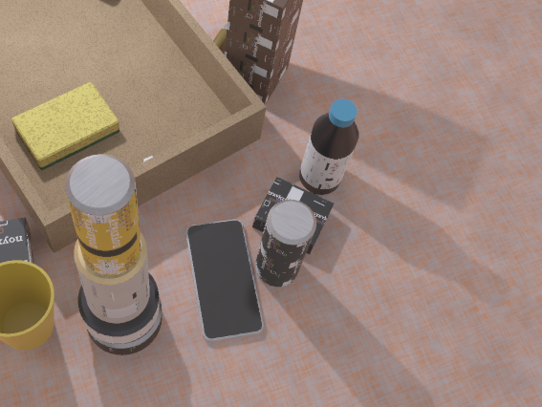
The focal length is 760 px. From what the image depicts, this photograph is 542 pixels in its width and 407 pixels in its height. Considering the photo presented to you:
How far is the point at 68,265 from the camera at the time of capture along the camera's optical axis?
88.8 cm

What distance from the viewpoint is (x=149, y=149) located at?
967 mm

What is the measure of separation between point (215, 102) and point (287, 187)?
166 mm

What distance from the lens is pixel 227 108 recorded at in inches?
39.54

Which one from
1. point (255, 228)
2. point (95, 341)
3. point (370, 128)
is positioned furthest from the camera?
point (370, 128)

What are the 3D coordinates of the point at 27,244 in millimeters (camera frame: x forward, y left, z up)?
(859, 276, -46)

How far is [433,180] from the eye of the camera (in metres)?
1.000

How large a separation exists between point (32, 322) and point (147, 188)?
201 millimetres

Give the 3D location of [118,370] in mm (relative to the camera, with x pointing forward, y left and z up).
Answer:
(840, 169, -185)

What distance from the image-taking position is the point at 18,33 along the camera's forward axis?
40.32 inches

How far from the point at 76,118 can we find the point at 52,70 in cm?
10.4

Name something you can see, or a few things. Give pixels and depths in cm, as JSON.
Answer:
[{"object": "can", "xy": [285, 242], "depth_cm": 79.0}, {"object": "bottle", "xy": [330, 148], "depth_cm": 87.3}, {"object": "phone", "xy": [224, 280], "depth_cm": 89.3}]

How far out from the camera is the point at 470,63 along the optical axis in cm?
109.8

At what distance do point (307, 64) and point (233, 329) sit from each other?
40.3 centimetres

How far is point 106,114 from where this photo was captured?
0.954 metres

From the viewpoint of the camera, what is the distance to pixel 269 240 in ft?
2.656

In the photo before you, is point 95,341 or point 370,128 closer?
point 95,341

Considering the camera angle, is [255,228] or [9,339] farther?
[255,228]
